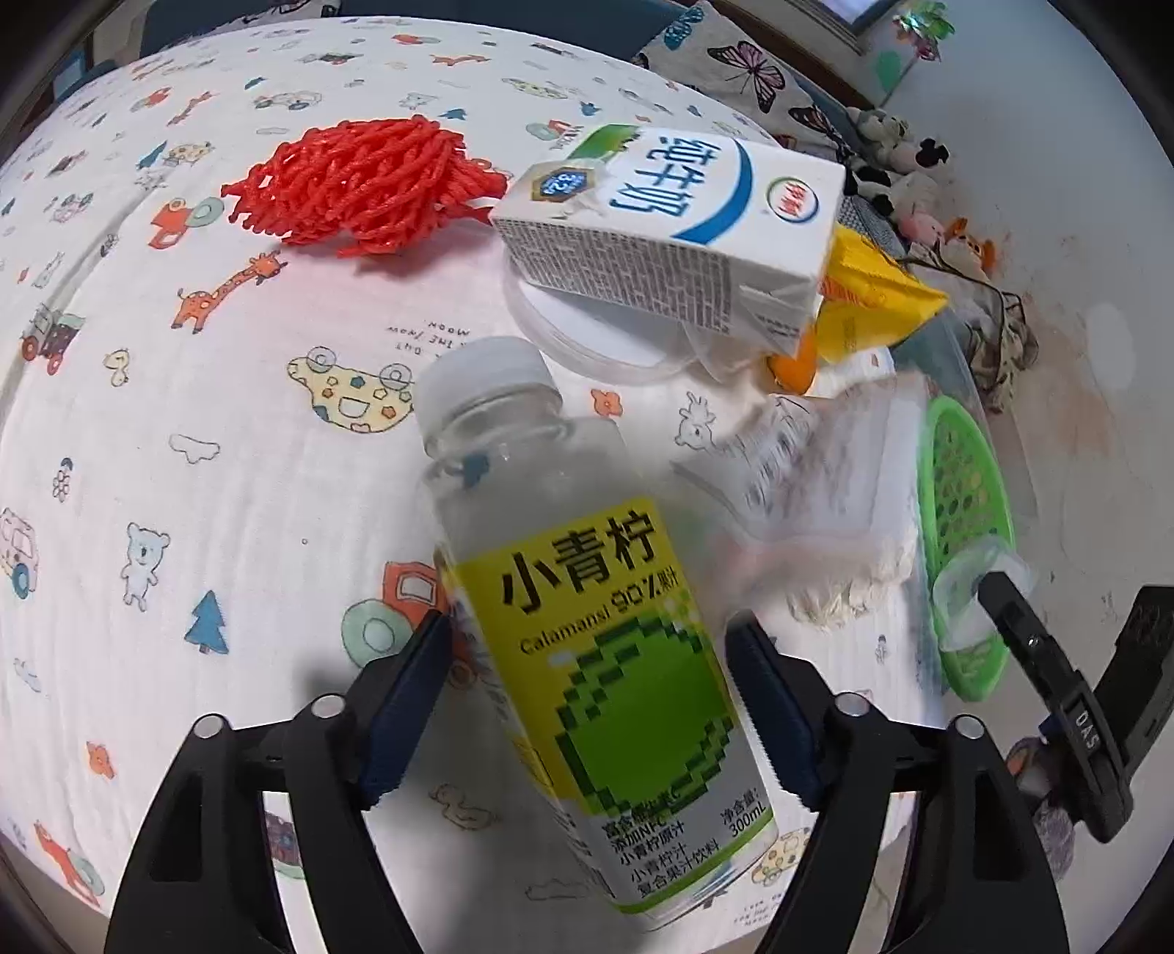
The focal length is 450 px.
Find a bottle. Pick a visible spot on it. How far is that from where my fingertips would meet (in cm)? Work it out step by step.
Where the fingertips would meet: pixel (584, 617), depth ≈ 13.1 cm
Bottle: pixel (601, 674), depth ≈ 9.0 cm
Forward = object depth − fingertip depth = 9.0 − 13.1 = -4.1 cm
Right of the fingertips ≈ 0.3 cm
Down from the fingertips ≈ 0.2 cm
Straight-line distance = √(forward² + right² + down²) = √((-4.1)² + 0.3² + 0.2²) = 4.1 cm
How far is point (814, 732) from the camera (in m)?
0.068
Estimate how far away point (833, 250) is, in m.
0.131
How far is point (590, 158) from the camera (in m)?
0.124
